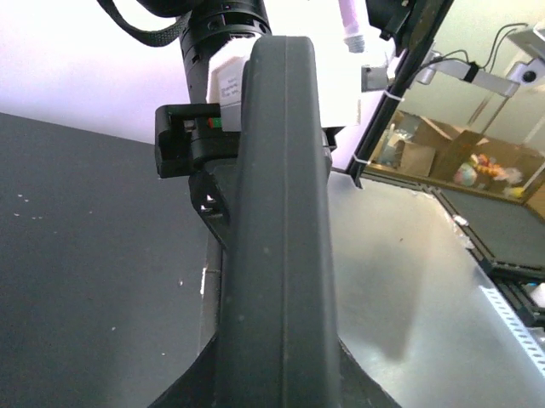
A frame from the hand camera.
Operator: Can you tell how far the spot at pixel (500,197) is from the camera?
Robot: 328.2 centimeters
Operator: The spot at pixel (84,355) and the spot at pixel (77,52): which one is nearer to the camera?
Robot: the spot at pixel (84,355)
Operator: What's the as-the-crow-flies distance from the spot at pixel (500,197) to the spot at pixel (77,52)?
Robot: 373.8 centimeters
